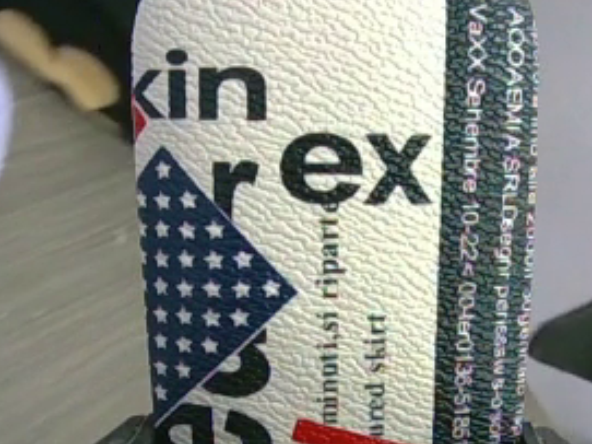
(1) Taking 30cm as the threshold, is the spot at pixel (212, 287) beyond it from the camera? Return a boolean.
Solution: False
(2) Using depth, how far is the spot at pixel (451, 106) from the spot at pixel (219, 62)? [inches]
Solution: Looks like 1.3in.
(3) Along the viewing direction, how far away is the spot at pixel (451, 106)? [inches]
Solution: Approximately 4.8in.
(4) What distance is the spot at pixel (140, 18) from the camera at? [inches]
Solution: Somewhere near 5.1in.
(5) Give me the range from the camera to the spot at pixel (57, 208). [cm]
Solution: About 54.5cm from the camera.
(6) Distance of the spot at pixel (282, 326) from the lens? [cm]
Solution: Roughly 12.5cm from the viewpoint.
